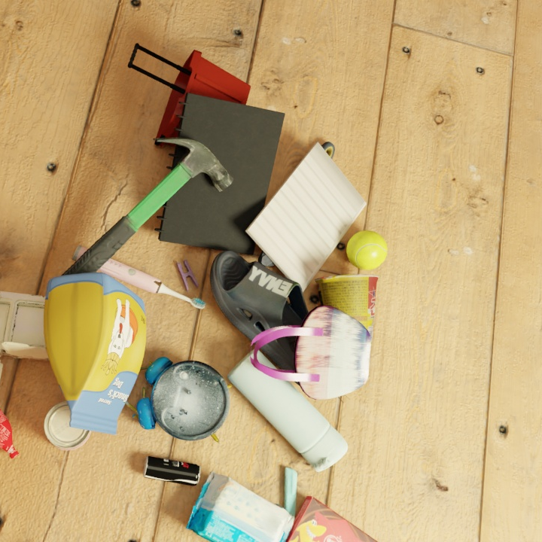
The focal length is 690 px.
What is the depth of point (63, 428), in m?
0.959
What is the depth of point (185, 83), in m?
1.063
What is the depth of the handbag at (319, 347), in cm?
100.4
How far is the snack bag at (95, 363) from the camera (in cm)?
97.3
